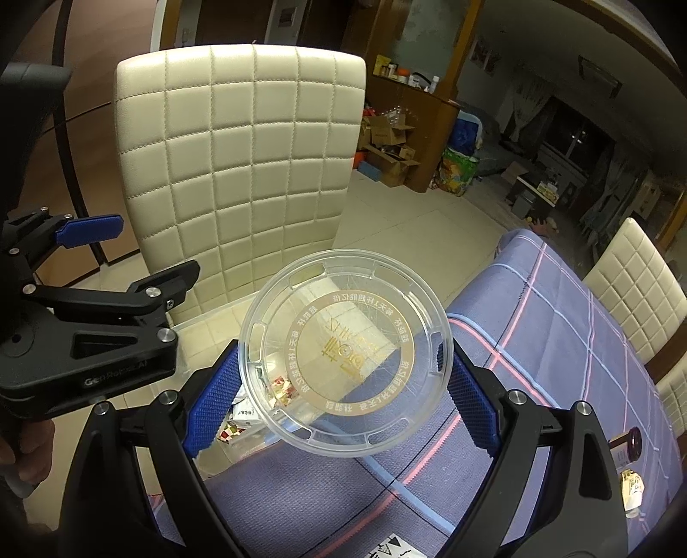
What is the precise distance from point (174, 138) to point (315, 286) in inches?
11.43

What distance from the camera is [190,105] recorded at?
0.236m

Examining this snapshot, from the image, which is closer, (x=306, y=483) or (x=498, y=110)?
(x=306, y=483)

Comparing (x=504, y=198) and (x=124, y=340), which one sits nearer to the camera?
(x=124, y=340)

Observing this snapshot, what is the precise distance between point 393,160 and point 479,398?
215.6cm

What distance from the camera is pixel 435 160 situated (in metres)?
2.008

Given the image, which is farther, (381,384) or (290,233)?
(290,233)

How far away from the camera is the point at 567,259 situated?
2.248 m

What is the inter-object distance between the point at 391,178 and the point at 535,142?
4.503 m

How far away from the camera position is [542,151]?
407.1cm

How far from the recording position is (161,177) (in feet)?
0.859

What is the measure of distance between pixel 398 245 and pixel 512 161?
147.45 inches

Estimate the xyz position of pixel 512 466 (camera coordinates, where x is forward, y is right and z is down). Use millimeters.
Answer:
(42, 42, 47)

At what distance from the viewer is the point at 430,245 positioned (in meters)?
1.679

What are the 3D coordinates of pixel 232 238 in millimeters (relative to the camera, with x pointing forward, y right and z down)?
(413, -185, -62)

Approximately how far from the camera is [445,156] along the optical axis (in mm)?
2201

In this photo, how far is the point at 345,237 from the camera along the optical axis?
1.534 metres
